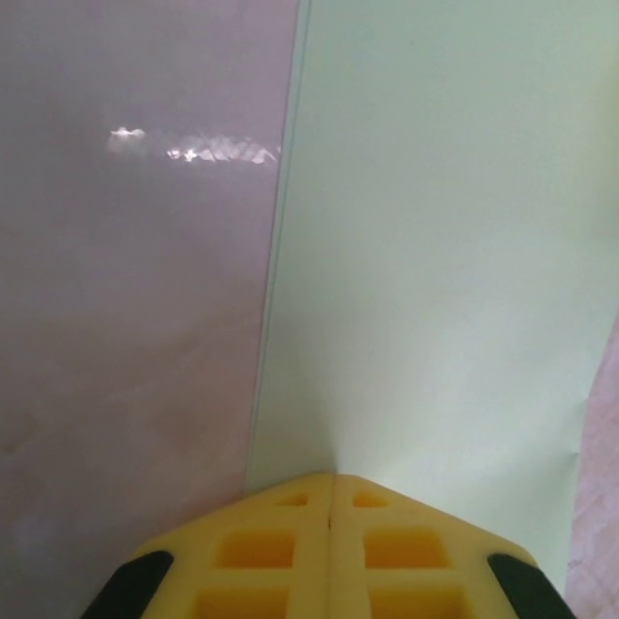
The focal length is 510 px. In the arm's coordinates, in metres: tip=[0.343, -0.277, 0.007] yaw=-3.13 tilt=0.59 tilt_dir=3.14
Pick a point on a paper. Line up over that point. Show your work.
Paper: at (479, 145)
Where the gripper would land: (330, 499)
Offset right in the image ≈ 0.027 m
Offset up in the image ≈ 0.061 m
Image right, in the arm's axes = (cos(yaw), sin(yaw)) = (cos(-3.13), sin(-3.13)) = (-1.000, -0.012)
Image up, in the arm's axes = (-sin(yaw), cos(yaw)) = (0.012, -1.000)
Move = offset right × image right + offset up × image up = 0.027 × (-1.000, -0.012) + 0.061 × (0.012, -1.000) = (-0.026, -0.061) m
Goal = tip + move = (0.343, -0.277) + (-0.026, -0.061) = (0.317, -0.338) m
Distance to move = √((-0.026)² + (-0.061)²) = 0.066 m
Lined up to begin with (within 0.02 m)? 0.066 ≥ 0.02, so no
